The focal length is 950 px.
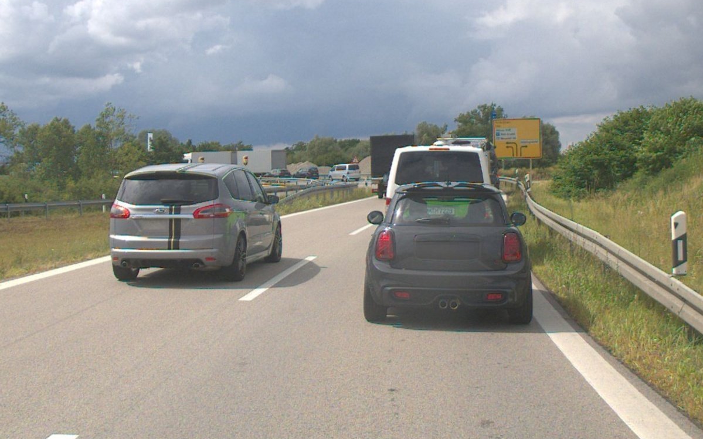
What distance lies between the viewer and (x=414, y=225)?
31.2 feet

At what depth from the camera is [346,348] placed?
8373 mm

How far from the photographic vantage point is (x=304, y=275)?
14233 millimetres

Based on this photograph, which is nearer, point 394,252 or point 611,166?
point 394,252

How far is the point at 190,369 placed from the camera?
737 centimetres

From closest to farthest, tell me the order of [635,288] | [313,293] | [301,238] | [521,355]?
[521,355] → [635,288] → [313,293] → [301,238]

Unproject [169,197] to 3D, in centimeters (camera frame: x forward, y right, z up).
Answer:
(1229, -238, 28)

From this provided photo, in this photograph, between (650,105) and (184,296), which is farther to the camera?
(650,105)

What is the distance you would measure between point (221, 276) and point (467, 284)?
4.45 metres

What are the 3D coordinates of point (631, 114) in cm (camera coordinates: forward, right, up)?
(5812, 1716, 613)

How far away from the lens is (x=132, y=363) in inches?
300

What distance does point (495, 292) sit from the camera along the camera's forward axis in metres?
9.32

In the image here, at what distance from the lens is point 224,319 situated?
32.5 feet

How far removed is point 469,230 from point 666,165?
43.2m

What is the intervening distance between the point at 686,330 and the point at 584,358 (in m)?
1.16

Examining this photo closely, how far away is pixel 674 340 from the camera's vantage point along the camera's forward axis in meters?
8.34

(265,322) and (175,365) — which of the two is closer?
(175,365)

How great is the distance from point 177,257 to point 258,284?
54.3 inches

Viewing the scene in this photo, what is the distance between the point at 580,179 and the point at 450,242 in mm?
49890

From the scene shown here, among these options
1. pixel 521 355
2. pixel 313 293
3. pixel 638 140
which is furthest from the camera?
pixel 638 140

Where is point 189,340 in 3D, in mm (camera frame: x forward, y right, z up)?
(8720, -1482, -1057)

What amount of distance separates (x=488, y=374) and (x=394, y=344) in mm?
1314

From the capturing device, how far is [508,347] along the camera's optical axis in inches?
334
